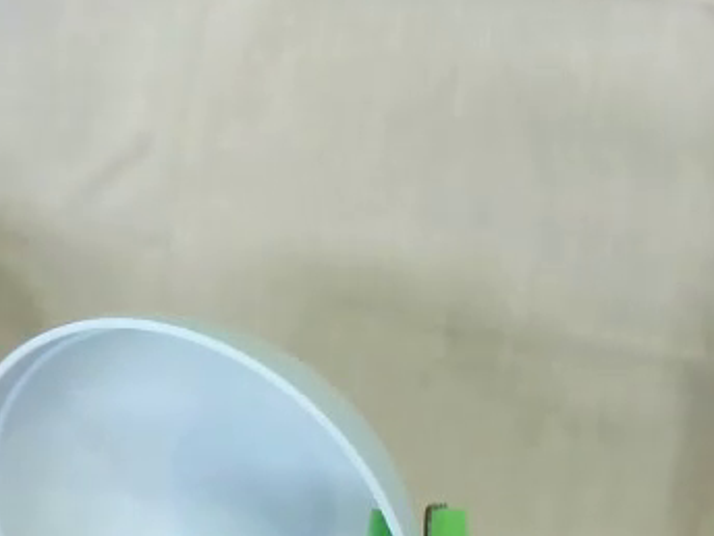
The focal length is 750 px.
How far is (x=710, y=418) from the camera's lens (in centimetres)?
21.1

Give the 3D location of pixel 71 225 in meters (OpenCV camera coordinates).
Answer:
(-0.106, -0.017, 0.267)

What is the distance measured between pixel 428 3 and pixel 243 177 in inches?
3.23

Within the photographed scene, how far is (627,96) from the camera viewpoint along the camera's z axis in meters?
0.211

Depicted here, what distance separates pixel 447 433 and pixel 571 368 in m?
0.045

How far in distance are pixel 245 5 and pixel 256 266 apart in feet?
0.288

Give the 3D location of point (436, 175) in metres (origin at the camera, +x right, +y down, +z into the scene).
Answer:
(0.024, -0.029, 0.231)

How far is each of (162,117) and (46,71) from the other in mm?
56

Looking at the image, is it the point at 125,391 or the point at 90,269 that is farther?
the point at 90,269

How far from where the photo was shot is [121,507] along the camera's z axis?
0.173 m

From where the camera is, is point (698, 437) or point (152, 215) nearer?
point (698, 437)

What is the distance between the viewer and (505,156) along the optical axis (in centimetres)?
22.5

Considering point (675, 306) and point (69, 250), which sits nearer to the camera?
point (675, 306)

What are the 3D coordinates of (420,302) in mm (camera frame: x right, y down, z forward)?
(20, 11, 235)

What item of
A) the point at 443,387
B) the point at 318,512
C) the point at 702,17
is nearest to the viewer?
the point at 318,512

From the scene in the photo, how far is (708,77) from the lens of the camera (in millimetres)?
203

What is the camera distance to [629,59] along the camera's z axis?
210mm

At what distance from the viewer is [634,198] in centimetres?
21.4

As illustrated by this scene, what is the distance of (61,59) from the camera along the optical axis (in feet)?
0.857

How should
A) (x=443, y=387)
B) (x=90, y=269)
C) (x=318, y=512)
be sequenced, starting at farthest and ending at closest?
1. (x=90, y=269)
2. (x=443, y=387)
3. (x=318, y=512)

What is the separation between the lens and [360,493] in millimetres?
155

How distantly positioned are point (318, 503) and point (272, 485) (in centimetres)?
1.2

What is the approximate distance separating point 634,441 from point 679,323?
0.131 feet
